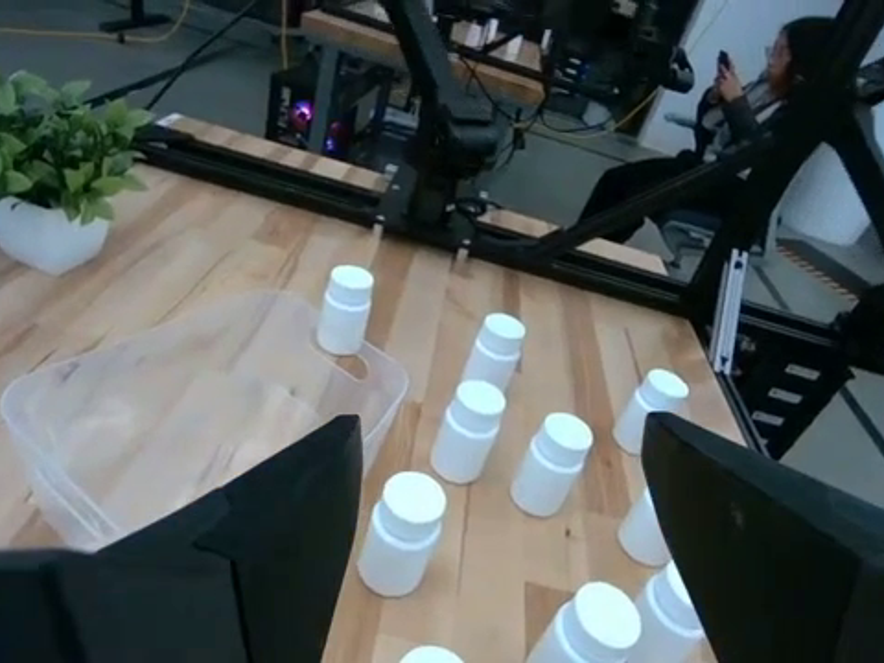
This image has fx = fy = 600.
The nearer to the camera, of the cap at x=564, y=441 and the bottle at x=404, y=533, is the bottle.
Width-wise, the cap at x=564, y=441 comes in at 33mm.
The real width of the bottle at x=404, y=533 is roughly 39mm.
